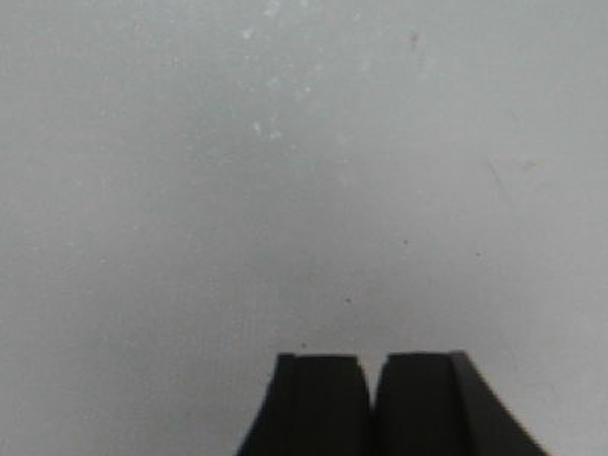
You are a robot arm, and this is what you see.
* **depth of pixel (488, 144):** 0.263 m
* **pixel (258, 363) depth value:** 0.259 m
* **sensor-to-pixel (425, 340) distance:** 0.254 m
* **depth of pixel (390, 261):** 0.260 m
* **distance camera to pixel (119, 406):** 0.262 m
* **pixel (233, 109) distance to camera:** 0.276 m
* **pixel (547, 317) distance to camera:** 0.251 m
